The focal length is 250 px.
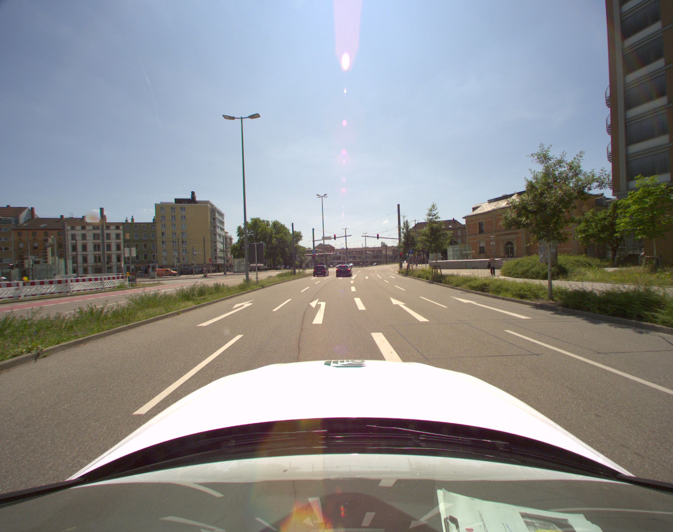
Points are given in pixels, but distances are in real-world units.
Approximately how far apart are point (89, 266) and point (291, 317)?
10141 cm

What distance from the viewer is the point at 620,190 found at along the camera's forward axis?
26.5m

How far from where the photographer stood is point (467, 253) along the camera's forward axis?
48643 mm

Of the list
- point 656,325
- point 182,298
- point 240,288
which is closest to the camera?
point 656,325

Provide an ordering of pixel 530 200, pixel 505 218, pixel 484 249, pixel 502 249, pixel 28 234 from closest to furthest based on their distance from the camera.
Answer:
pixel 530 200, pixel 505 218, pixel 502 249, pixel 484 249, pixel 28 234

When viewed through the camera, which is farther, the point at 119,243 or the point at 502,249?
the point at 119,243

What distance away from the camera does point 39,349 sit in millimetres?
4384

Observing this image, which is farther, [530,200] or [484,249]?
[484,249]

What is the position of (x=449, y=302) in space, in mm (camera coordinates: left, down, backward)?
(-4290, 1476, -9966)

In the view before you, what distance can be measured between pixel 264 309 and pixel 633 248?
118 ft

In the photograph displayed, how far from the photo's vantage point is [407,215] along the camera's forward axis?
32.0 meters

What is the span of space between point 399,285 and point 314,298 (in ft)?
27.4

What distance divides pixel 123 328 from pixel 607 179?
45.3 ft

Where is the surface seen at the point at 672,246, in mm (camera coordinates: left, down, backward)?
(-21237, -1107, -16122)

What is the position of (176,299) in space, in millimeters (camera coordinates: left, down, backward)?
(7113, 1492, -10909)

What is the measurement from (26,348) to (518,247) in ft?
187

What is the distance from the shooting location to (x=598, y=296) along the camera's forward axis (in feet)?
23.3

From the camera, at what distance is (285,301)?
10.8m

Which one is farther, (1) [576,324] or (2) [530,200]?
(2) [530,200]

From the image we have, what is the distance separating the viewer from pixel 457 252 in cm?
4902

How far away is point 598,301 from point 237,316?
10.5 m

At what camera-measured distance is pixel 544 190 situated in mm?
8796

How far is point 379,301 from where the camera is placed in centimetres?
1041
